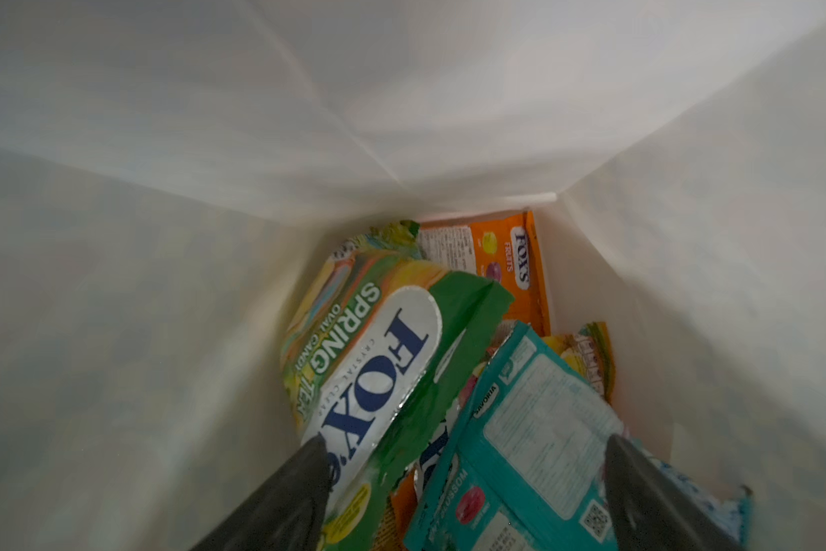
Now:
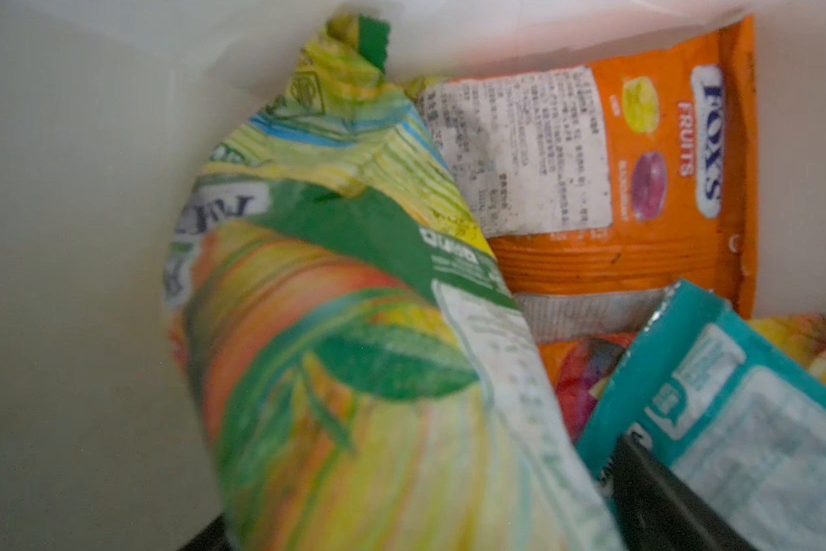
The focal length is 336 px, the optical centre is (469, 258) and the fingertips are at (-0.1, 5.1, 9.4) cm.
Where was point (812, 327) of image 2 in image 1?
[565, 338]
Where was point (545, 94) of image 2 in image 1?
[450, 237]
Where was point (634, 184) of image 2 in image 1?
[487, 274]
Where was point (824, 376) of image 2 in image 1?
[565, 358]
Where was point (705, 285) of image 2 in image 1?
[525, 320]
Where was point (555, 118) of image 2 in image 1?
[454, 247]
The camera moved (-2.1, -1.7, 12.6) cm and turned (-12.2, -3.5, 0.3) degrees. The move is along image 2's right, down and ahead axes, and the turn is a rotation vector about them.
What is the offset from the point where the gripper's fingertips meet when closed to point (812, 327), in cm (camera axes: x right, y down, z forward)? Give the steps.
In image 1: (565, 338)
Lens distortion: small
Corrected for the turn = (565, 338) rotated by (12.2, 3.5, -0.3) degrees = (585, 265)
Parallax in x = 585 - 812 = -227 px
Pixels from centre = 585 - 469 = 116 px
Depth = (focal length · move right - pixels from centre · move ahead) / parallax = (336 · (-2.1) - 116 · 12.6) / (-227) = (-705.6 - 1461.6) / (-227) = -2167.2 / (-227) = 9.5 cm
Right of the camera ≈ 9.7 cm
Down from the camera ≈ 1.8 cm
From the fingertips = (right, down, depth) - fingertips = (9.7, 1.8, 9.5) - (-0.1, 5.1, 9.4) = (9.8, -3.3, 0.1) cm
Would closing now pinch that exact spot? no
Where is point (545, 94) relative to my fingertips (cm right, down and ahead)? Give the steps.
In image 1: (450, 237)
Lens distortion: small
Corrected for the turn = (450, 237) rotated by (12.2, 3.5, -0.3) degrees = (470, 163)
Parallax in x = 470 - 545 = -75 px
Pixels from centre = 470 - 469 = 1 px
Depth = (focal length · move right - pixels from centre · move ahead) / parallax = (336 · (-2.1) - 1 · 12.6) / (-75) = (-705.6 - 12.6) / (-75) = -718.2 / (-75) = 9.6 cm
Right of the camera ≈ 2.2 cm
Down from the camera ≈ -4.4 cm
From the fingertips = (right, down, depth) - fingertips = (2.2, -4.4, 9.6) - (-0.1, 5.1, 9.4) = (2.3, -9.5, 0.2) cm
Would closing now pinch that exact spot? no
